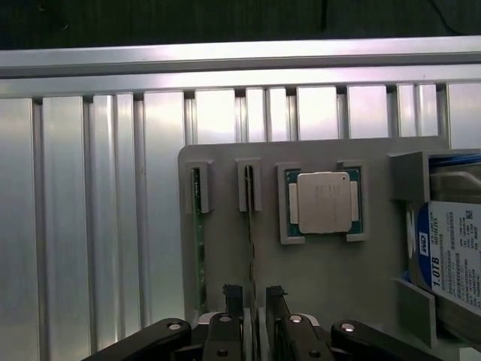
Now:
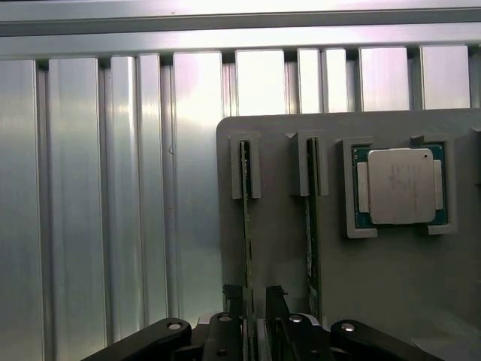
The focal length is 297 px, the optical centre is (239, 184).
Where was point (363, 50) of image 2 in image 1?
[300, 89]
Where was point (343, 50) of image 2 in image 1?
[284, 89]
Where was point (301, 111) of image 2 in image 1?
[249, 137]
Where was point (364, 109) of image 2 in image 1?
[300, 136]
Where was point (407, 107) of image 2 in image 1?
[335, 135]
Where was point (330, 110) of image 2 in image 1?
[272, 137]
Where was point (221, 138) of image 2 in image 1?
[181, 162]
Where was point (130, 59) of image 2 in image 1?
[109, 97]
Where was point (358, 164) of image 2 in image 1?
[290, 184]
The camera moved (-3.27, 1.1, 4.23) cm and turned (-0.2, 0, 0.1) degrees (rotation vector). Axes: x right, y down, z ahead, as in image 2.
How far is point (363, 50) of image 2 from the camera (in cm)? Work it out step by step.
Match in image 1: (300, 89)
Lens distortion: small
With the camera's turn undone = (300, 89) rotated by (0.2, 0, -0.1) degrees = (300, 88)
Disparity in x = 300 - 363 = -63 px
Pixels from centre = 300 - 239 = 61 px
Depth = (focal length * move right - pixels from centre * move ahead) / disparity = (297 * (-3.27) - 61 * 4.23) / (-63) = (-971.19 - 258.03) / (-63) = -1229.22 / (-63) = 19.5 cm
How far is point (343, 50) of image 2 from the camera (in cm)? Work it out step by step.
Match in image 1: (284, 89)
Lens distortion: small
With the camera's turn undone = (284, 89) rotated by (0.2, 0, -0.1) degrees = (284, 88)
Disparity in x = 284 - 343 = -59 px
Pixels from centre = 284 - 239 = 45 px
Depth = (focal length * move right - pixels from centre * move ahead) / disparity = (297 * (-3.27) - 45 * 4.23) / (-59) = (-971.19 - 190.35) / (-59) = -1161.54 / (-59) = 19.7 cm
